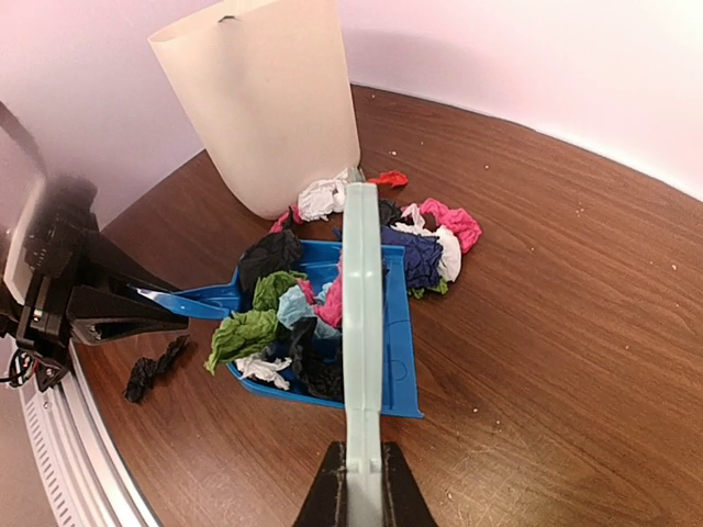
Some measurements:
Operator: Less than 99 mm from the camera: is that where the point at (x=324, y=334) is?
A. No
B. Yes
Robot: A
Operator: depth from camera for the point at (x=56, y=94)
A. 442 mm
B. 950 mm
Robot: A
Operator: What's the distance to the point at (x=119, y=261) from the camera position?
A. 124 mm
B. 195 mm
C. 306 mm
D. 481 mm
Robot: B
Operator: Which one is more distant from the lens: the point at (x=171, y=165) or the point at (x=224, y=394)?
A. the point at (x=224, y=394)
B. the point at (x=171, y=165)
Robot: B
